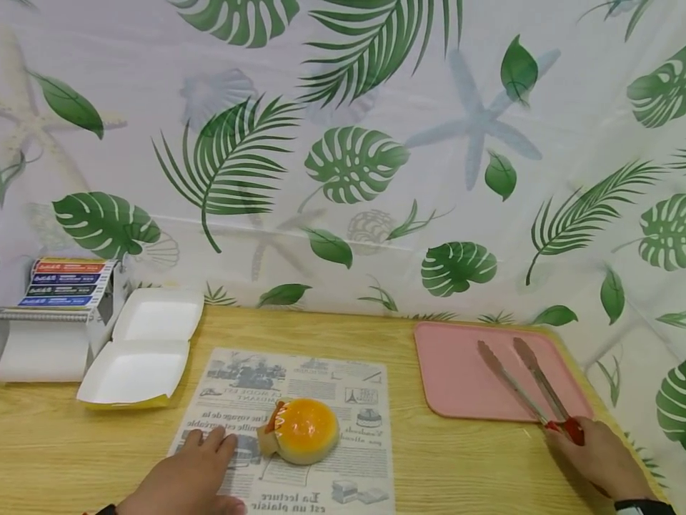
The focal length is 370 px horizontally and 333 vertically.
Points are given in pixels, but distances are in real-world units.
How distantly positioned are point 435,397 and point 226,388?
13.39 inches

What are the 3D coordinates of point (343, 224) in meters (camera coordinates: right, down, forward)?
(0.002, -0.060, 0.613)

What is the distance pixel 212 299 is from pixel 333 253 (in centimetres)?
25.9

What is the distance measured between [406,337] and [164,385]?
0.421 meters

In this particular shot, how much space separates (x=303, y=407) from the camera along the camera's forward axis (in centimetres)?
52.7

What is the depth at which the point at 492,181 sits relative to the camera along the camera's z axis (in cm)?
55.8

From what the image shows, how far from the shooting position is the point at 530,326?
818 mm

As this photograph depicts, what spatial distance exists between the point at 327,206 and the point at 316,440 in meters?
0.375

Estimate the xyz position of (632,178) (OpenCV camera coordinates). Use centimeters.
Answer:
(48.1, -14.5, 58.2)

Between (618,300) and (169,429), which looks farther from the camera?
(618,300)

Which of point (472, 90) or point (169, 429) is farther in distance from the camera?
point (169, 429)

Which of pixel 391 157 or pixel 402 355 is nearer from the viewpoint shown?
pixel 391 157

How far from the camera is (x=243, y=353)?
0.649m

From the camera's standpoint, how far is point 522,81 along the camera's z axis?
1.529ft

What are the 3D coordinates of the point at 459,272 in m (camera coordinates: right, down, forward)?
(0.216, 0.032, 0.670)

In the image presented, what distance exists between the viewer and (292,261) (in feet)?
2.174

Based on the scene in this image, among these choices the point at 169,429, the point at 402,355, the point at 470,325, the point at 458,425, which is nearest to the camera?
the point at 169,429

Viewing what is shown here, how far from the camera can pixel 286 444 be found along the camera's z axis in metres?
0.499

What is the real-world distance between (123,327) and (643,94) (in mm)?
856

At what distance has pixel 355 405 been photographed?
0.588 metres

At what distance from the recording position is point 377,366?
2.164 feet

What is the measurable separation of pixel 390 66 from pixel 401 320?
1.713 ft

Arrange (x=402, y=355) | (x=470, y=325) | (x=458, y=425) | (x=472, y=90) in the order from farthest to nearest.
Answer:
(x=470, y=325) > (x=402, y=355) > (x=458, y=425) > (x=472, y=90)
